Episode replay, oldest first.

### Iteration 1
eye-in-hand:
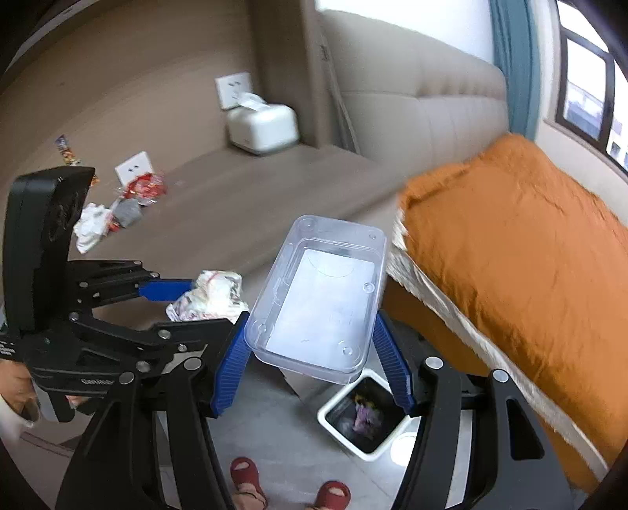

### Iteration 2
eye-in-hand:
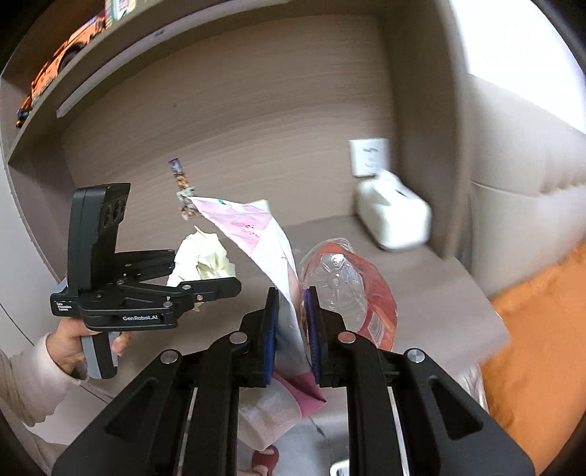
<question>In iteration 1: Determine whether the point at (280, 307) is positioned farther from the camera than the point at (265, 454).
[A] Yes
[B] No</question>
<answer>B</answer>
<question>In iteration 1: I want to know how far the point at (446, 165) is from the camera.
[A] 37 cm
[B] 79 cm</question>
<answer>B</answer>
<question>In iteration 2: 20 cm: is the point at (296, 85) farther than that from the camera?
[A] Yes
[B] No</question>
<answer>A</answer>
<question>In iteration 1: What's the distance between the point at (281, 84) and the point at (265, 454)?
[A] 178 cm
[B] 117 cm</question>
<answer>B</answer>
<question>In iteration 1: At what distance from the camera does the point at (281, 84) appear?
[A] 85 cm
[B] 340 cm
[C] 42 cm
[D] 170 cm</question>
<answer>C</answer>
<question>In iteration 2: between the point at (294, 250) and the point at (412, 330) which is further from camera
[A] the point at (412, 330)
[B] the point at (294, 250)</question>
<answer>B</answer>
